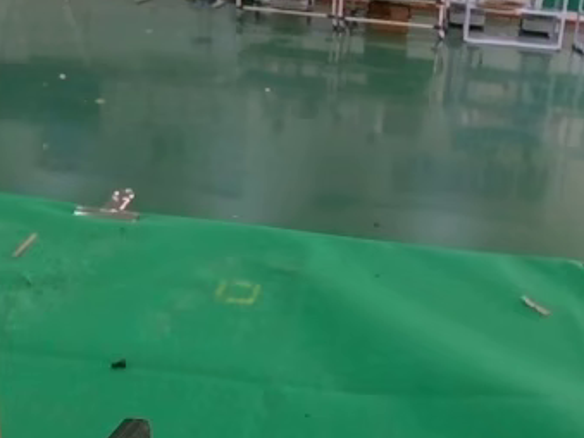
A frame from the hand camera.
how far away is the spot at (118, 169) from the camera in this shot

286.0 cm

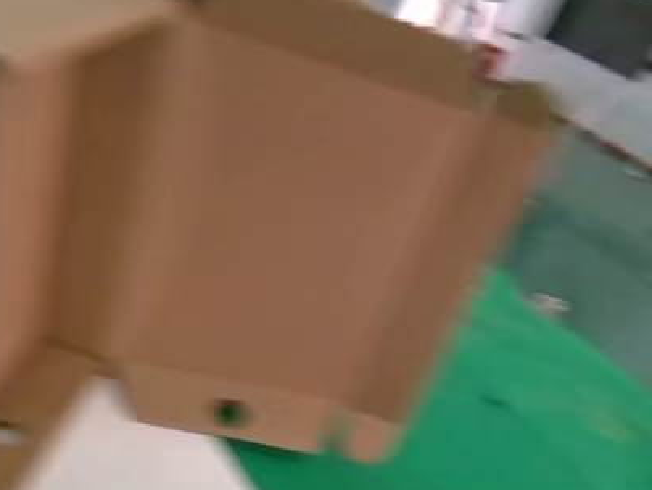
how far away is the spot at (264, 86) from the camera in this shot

33.5 cm

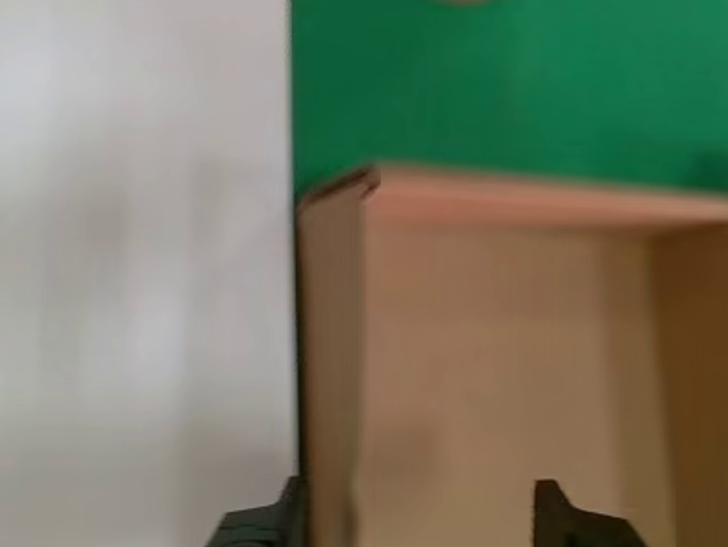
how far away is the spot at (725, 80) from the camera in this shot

37.0 cm

